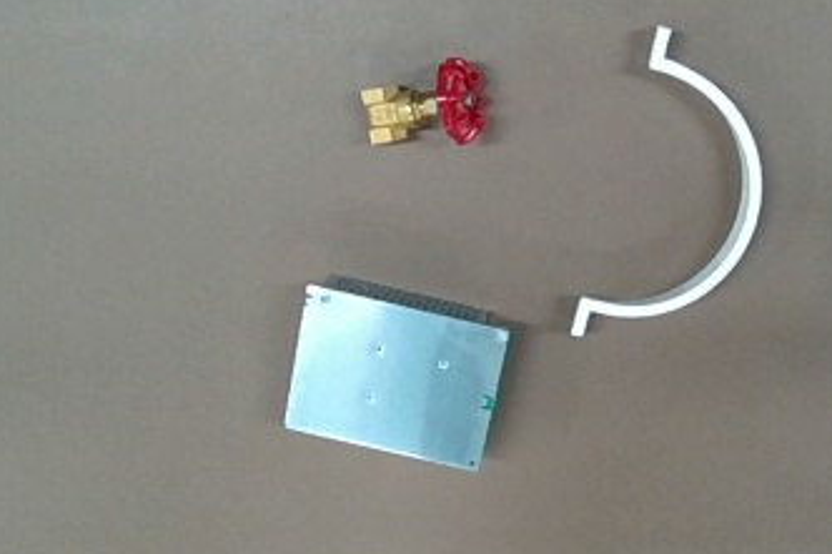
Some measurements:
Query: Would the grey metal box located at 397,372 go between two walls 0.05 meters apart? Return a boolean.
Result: false
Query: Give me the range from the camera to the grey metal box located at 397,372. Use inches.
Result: 24.2 inches
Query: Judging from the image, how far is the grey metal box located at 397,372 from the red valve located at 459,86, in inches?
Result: 7.2 inches
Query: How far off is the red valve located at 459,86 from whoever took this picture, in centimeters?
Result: 57.4 centimeters
